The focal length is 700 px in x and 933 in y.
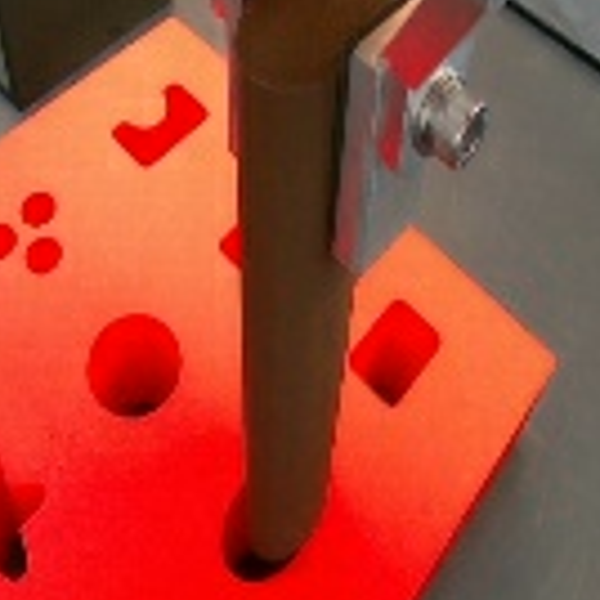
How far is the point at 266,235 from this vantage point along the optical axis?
0.436ft

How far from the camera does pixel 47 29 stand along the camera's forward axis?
14.85 inches

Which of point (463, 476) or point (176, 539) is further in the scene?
point (463, 476)

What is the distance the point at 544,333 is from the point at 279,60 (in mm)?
270

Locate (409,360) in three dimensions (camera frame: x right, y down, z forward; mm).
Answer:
(45, 19, 293)

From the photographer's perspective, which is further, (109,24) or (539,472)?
(109,24)

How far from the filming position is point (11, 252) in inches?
11.34

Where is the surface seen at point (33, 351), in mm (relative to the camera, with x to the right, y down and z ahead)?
(-99, 14, 256)

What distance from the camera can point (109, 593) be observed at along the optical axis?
218mm

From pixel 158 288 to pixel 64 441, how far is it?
59mm

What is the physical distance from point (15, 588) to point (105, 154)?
0.148m

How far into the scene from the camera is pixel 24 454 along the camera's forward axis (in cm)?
23.7

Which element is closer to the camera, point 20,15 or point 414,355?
point 414,355

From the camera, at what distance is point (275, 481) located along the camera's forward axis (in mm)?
191

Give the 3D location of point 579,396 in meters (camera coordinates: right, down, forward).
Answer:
(0.131, 0.034, 0.333)

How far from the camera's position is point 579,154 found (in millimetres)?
412

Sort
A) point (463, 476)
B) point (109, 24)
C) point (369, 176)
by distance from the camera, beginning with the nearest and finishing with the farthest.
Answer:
point (369, 176) < point (463, 476) < point (109, 24)

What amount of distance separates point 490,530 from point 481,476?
5.4 centimetres

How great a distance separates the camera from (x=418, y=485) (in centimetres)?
24.7

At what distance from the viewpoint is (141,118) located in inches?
12.54

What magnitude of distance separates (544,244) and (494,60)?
0.381ft

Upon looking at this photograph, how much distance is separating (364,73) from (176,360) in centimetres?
18.0

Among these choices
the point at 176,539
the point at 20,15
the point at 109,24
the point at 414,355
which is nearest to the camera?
the point at 176,539
